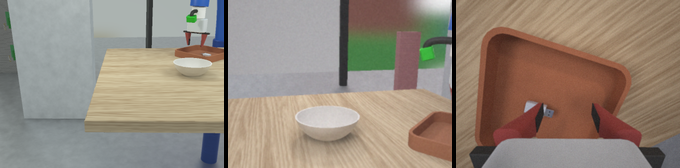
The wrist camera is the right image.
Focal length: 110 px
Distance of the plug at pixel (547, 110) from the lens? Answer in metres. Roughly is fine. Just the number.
0.15

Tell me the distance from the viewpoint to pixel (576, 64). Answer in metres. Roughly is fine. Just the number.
0.14

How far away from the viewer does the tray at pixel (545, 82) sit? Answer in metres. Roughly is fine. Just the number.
0.15

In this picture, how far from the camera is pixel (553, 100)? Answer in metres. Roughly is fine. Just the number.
0.16

